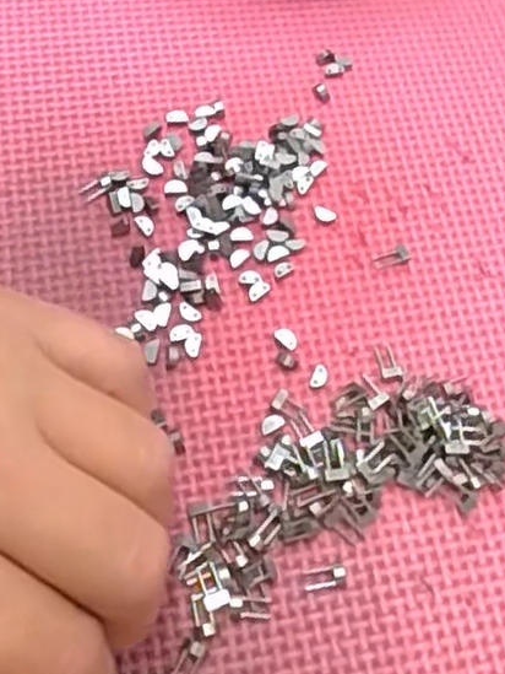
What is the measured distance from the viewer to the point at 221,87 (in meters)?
0.27

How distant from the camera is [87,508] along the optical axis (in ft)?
0.54

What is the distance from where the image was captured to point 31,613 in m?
0.16

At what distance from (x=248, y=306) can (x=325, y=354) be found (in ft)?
0.08

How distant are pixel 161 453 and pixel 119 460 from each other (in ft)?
0.03

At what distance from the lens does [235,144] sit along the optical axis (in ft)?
0.85

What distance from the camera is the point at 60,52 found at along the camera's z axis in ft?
0.89

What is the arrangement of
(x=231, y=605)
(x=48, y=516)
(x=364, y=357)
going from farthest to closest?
(x=364, y=357), (x=231, y=605), (x=48, y=516)

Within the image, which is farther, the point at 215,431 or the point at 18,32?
the point at 18,32

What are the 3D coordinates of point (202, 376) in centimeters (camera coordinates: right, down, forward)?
(-1.3, 1.0, 23.4)

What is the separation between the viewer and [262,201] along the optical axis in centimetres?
25.2

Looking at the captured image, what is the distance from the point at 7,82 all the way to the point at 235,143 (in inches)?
2.94

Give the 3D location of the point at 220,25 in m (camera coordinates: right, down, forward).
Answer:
(-0.011, -0.106, 0.284)

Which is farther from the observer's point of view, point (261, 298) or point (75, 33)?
point (75, 33)

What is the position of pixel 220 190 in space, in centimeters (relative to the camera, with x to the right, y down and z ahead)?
(-1.0, -4.4, 25.2)

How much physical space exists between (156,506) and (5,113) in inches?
5.64

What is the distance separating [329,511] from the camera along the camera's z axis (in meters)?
0.22

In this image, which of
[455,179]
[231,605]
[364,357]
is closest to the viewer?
[231,605]

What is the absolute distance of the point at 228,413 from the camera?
232 millimetres

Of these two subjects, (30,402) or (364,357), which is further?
(364,357)

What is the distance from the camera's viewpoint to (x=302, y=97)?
271mm

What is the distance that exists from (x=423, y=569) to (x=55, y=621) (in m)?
0.10

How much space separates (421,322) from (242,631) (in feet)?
0.32
